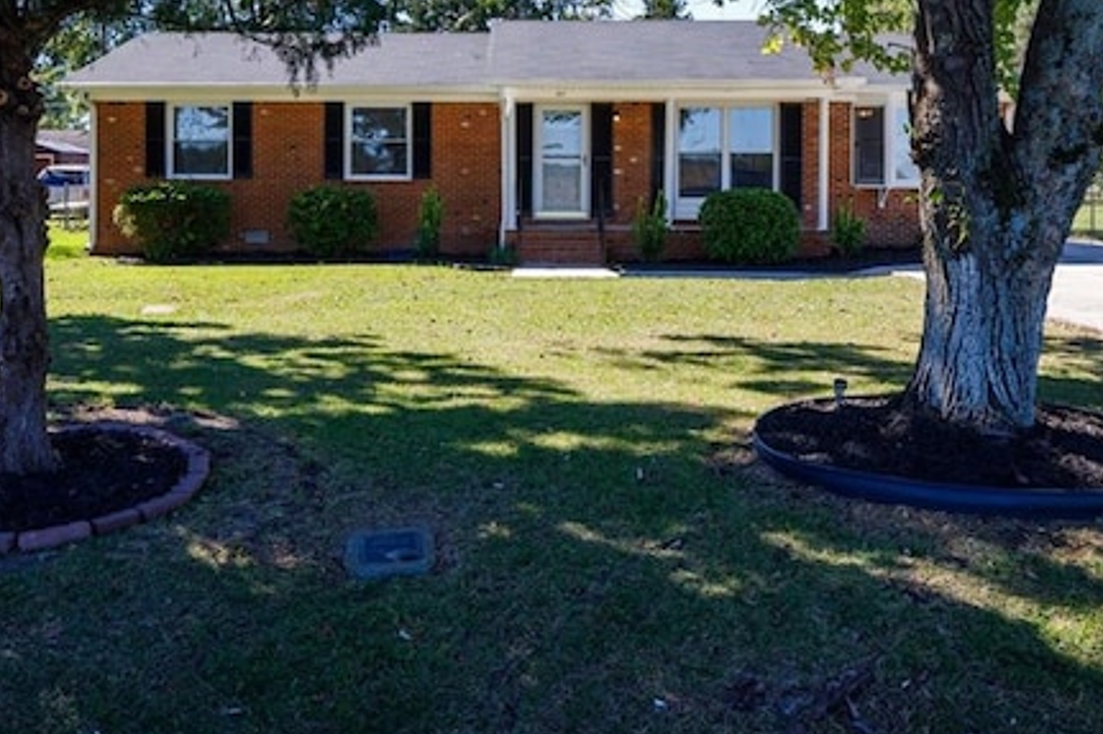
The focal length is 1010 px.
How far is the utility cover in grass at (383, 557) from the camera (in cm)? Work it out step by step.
Edge pixels: (342, 558), (435, 548)
Real size ≈ 38.6 cm
Size in pixels = sqrt((435 - 342)^2 + (558 - 548)^2) = 94 px
Distance = focal length * real size / size in pixels = 1010 * 38.6 / 94 = 414.7 cm
